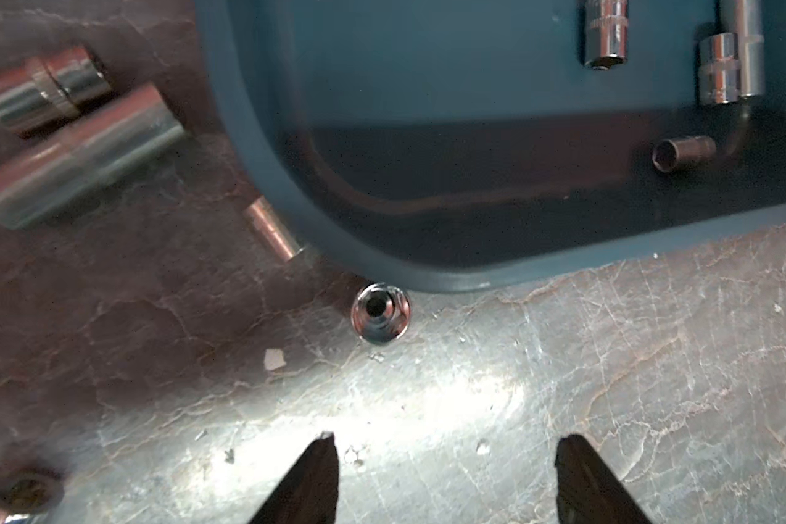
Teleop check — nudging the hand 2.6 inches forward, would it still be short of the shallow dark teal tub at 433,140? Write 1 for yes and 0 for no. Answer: 1
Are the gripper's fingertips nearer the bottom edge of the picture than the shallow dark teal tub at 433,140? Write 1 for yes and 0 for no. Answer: 1
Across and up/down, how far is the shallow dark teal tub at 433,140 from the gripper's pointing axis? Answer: left: 0.2 inches, then up: 1.7 inches
